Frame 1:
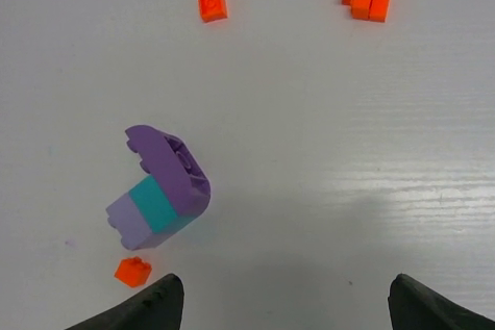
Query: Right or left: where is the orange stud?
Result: left
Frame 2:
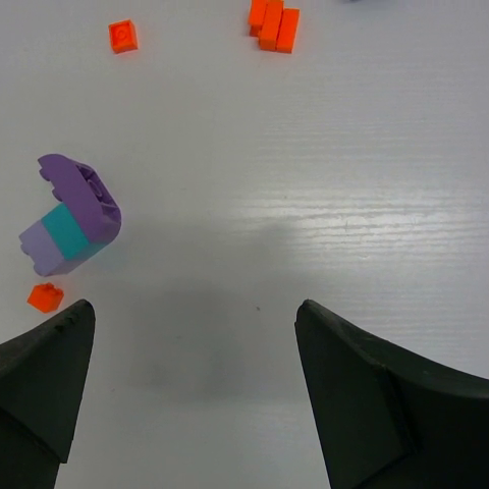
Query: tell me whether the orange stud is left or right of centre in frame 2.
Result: left
